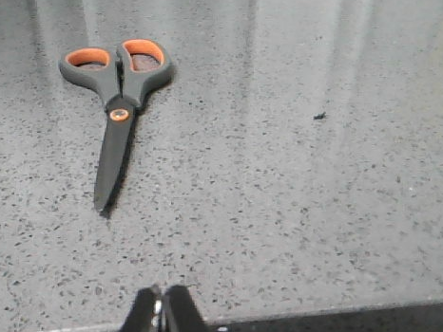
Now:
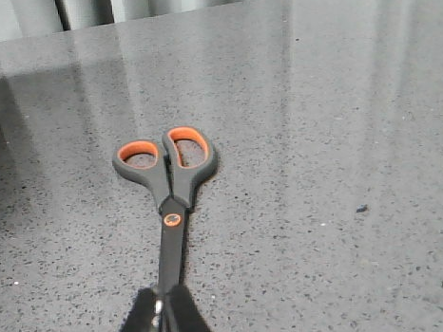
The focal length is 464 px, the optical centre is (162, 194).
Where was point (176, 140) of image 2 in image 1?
[131, 53]
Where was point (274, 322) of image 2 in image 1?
[220, 208]
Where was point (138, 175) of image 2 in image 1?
[86, 76]
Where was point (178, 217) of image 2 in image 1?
[125, 113]
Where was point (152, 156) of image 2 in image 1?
[103, 64]
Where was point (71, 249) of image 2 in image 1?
[3, 140]
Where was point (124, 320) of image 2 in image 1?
[55, 202]
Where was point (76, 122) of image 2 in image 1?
[24, 35]
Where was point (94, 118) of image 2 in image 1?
[44, 32]
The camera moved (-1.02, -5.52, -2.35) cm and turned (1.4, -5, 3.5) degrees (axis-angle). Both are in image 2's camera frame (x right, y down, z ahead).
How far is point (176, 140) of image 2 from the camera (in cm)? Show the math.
In image 1: (131, 53)
Lens distortion: small
With the camera's turn undone = (131, 53) rotated by (-1.4, 5, -3.5) degrees = (163, 67)
Parallax in y = 67 - 140 = -73 px
Pixels from centre = 67 - 194 = -127 px
Depth = (focal length * move down - pixels from centre * move ahead) / parallax = (464 * (-5.52) - (-127) * (-2.35)) / (-73) = (-2561.28 - 298.45) / (-73) = -2859.73 / (-73) = 39.2 cm
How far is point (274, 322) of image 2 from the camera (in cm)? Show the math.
In image 1: (220, 208)
Lens distortion: small
With the camera's turn undone = (220, 208) rotated by (-1.4, 5, -3.5) degrees = (263, 215)
Parallax in y = 215 - 322 = -107 px
Pixels from centre = 215 - 194 = 21 px
Depth = (focal length * move down - pixels from centre * move ahead) / parallax = (464 * (-5.52) - 21 * (-2.35)) / (-107) = (-2561.28 - (-49.35)) / (-107) = -2511.93 / (-107) = 23.5 cm
